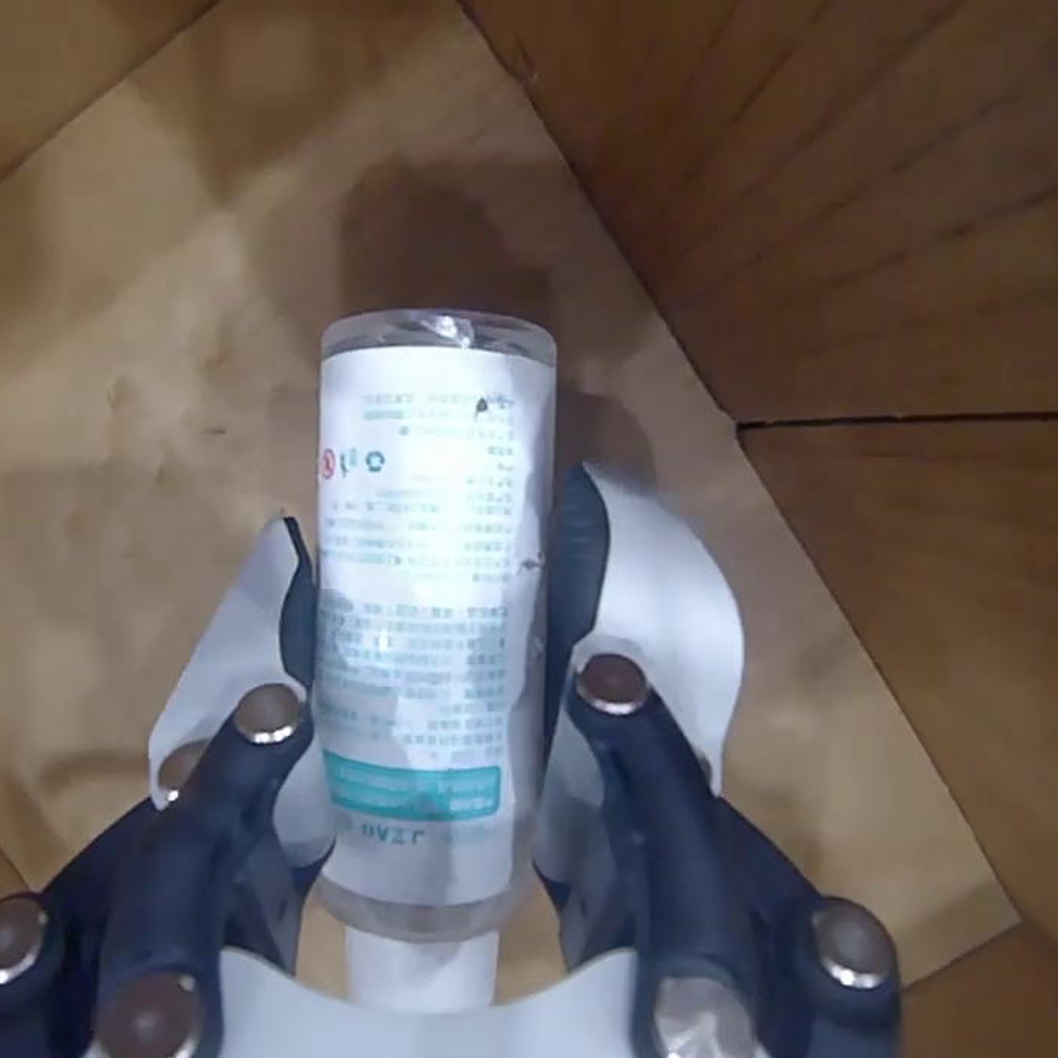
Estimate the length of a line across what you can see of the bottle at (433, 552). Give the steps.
Actual size: about 9.1 cm
Edge pixels: (422, 944), (440, 309)
Apparent size = sqrt((440 - 422)^2 + (944 - 309)^2) = 635 px
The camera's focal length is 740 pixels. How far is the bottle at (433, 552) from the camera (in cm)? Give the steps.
Distance = focal length * actual size / apparent size = 740 * 9.1 / 635 = 10.6 cm
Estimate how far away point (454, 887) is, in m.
0.107
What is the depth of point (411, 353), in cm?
10.0
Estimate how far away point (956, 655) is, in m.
0.127
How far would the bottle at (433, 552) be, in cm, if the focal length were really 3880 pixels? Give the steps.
Distance = focal length * actual size / apparent size = 3880 * 9.1 / 635 = 55.6 cm
